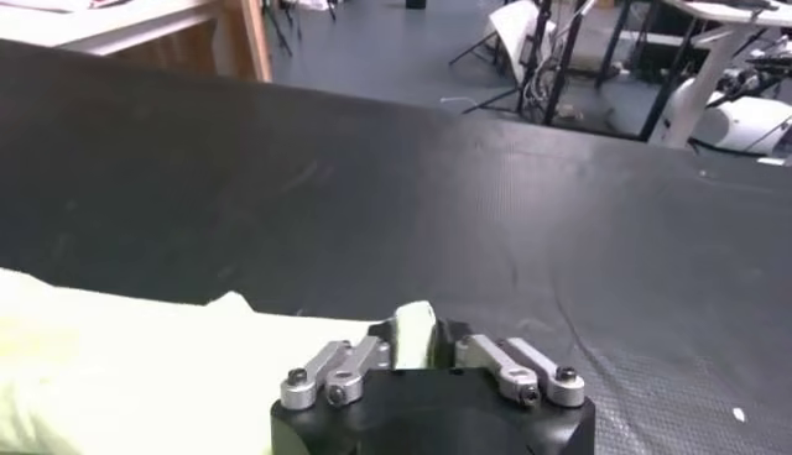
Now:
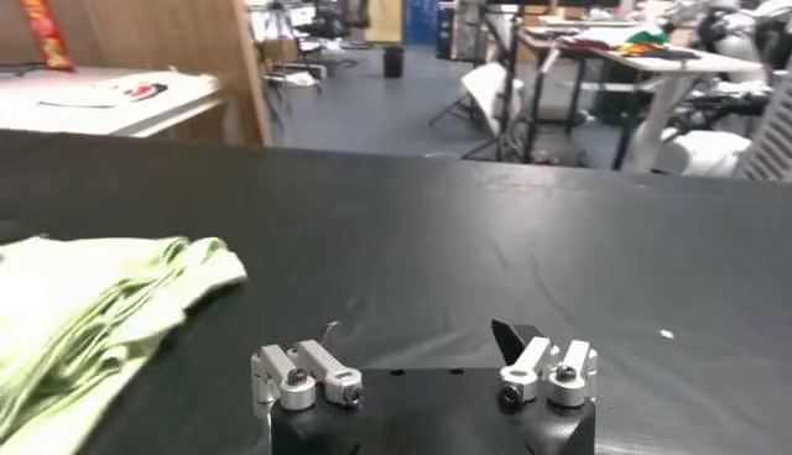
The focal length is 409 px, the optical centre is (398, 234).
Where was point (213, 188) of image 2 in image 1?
[160, 128]
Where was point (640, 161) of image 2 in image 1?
[677, 127]
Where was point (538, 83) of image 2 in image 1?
[574, 27]
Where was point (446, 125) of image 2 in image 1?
[466, 66]
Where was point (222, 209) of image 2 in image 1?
[163, 158]
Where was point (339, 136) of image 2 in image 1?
[351, 70]
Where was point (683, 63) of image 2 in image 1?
[754, 14]
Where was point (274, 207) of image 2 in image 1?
[229, 160]
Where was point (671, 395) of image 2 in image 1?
out of view
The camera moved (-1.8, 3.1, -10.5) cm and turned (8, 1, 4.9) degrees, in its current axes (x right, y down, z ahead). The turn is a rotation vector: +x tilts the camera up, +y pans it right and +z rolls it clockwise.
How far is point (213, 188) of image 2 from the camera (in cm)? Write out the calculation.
Match in image 1: (160, 128)
Lens distortion: small
Corrected for the turn = (160, 128) rotated by (-8, -1, -4.9) degrees = (150, 207)
Disparity in x = 150 - 213 = -63 px
Pixels from centre = 150 - 398 = -248 px
Depth = (focal length × move right - pixels from centre × move ahead) / disparity = (409 × (-1.8) - (-248) × (-10.5)) / (-63) = (-736.2 - 2604) / (-63) = -3340.2 / (-63) = 53.0 cm
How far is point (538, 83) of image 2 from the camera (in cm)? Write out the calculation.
Match in image 1: (574, 27)
Lens distortion: small
Corrected for the turn = (574, 27) rotated by (-8, -1, -4.9) degrees = (541, 83)
Disparity in x = 541 - 538 = 3 px, too small to triangulate
Estimated depth ≈ 198.9 cm
